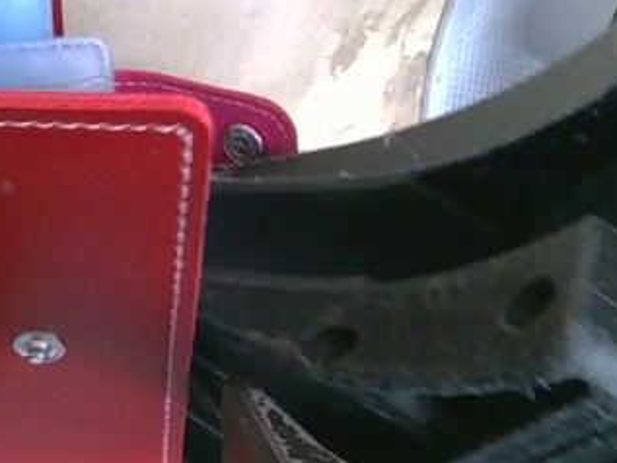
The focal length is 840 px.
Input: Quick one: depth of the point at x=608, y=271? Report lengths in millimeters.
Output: Seen from the camera, the point at x=608, y=271 lies at a depth of 108 millimeters.
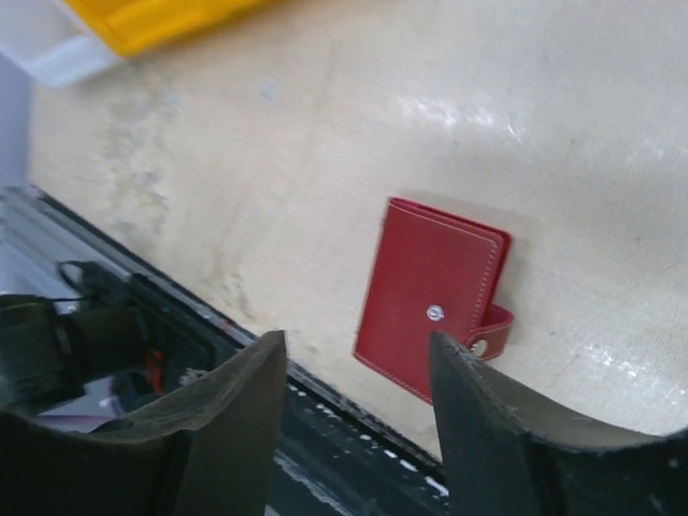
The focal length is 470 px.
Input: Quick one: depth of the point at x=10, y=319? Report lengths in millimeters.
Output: Seen from the camera, the point at x=10, y=319 lies at a depth of 334 millimeters.
